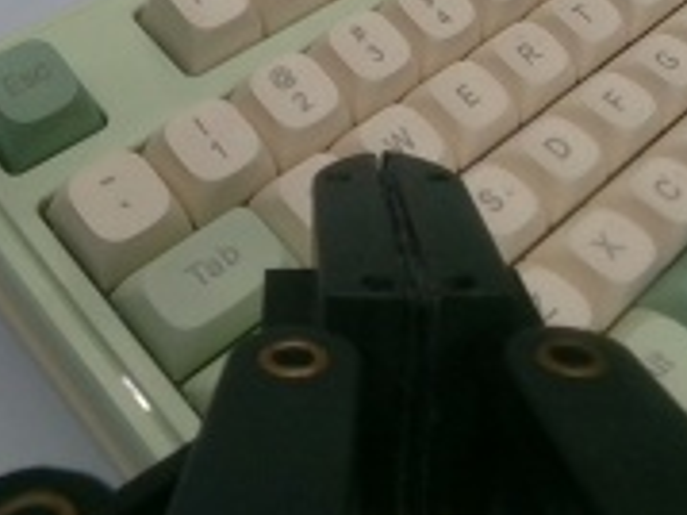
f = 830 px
Based on this photo, what's the distance between pixel <224, 32> and pixel <17, 259>?
A: 1 inch
B: 7 inches
C: 2 inches
D: 4 inches
Answer: C
How far apart, point to point, are pixel <520, 74> and pixel <140, 451>?
A: 2 inches
B: 4 inches
Answer: B
Where along the depth axis is pixel <17, 259>, counting from the camera?
A: 54 inches
B: 5 inches
C: 25 inches
D: 11 inches
Answer: B
How far into the scene is pixel <427, 48>, counting from the camera?
A: 1 inch
B: 4 inches
C: 2 inches
D: 6 inches
Answer: D
Which is farther from the spot the photo was taken from, pixel <623, 178> or pixel <140, 451>?
A: pixel <623, 178>
B: pixel <140, 451>
Answer: A
What distance separates pixel <224, 32> from the camera?
A: 4 inches
B: 9 inches
C: 6 inches
D: 13 inches
Answer: C
Calculate the distance from pixel <623, 178> to pixel <592, 390>.
A: 15 inches
B: 8 inches
C: 2 inches
D: 4 inches
Answer: D
Would pixel <520, 74> be more than 13 inches from the camera in this shot?
A: No
B: Yes
Answer: A
